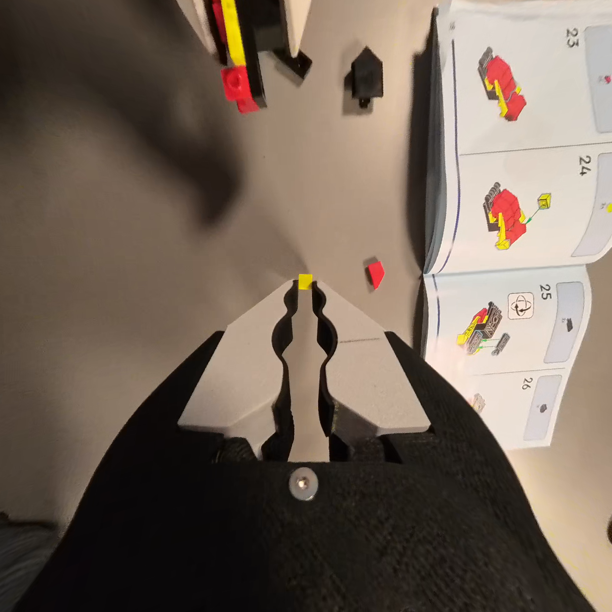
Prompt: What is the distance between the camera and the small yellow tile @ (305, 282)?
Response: ~146 mm.

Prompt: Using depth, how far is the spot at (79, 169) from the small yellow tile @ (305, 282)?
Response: ~138 mm.

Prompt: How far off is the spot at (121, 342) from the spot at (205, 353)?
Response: ~113 mm.

